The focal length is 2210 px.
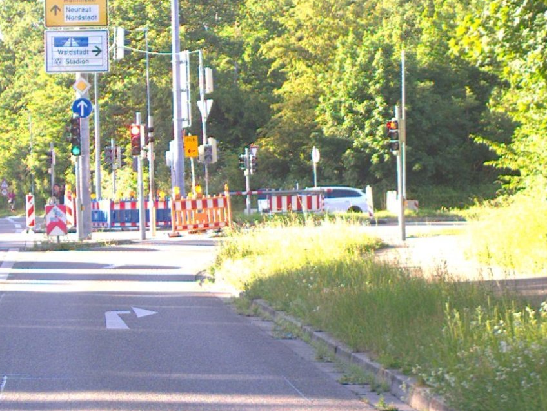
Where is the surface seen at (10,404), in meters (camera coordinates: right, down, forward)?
(-1.95, 1.47, 16.35)

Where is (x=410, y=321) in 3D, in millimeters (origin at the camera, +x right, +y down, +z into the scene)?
(1177, 991, 19127)

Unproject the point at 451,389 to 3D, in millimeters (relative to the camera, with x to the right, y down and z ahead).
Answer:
(1277, 1310, 15949)

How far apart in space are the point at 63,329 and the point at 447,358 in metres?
8.91

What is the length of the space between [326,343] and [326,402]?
20.4 ft

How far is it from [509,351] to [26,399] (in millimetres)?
3749

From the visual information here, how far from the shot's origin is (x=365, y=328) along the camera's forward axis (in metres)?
20.9

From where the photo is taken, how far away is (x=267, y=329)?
2499 centimetres

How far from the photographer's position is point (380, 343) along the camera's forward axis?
20.0m

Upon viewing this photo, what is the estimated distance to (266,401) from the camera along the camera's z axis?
663 inches

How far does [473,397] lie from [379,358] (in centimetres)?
486

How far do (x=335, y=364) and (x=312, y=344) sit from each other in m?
2.53

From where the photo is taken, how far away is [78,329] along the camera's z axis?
24721mm

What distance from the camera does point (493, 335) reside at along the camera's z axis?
15794mm

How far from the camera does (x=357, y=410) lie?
634 inches

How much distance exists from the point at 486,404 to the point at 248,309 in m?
14.9

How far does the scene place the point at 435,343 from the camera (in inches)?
685

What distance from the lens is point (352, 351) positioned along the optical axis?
68.5 feet
